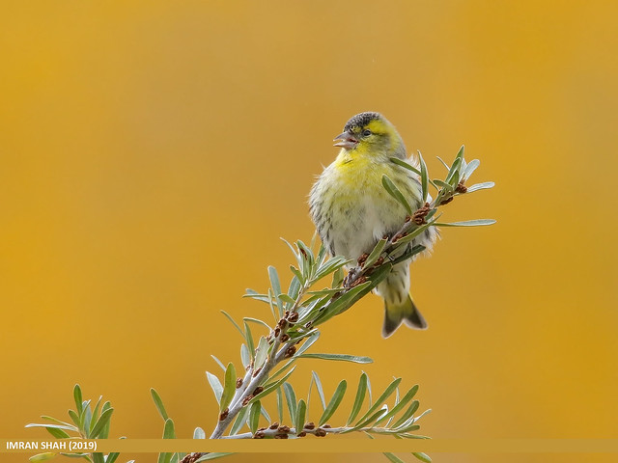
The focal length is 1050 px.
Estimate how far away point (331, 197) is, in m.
0.531
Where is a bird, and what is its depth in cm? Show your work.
Location: (371, 206)
Endpoints: (353, 116), (394, 330)
Size in pixels = √((394 - 353)² + (330 - 116)²) = 218 px
Actual size ≈ 11.0 cm
Depth = focal length · actual size / size in pixels = 1050 · 11.0 / 218 = 53.0 cm
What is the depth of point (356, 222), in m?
0.515
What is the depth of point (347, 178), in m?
0.528
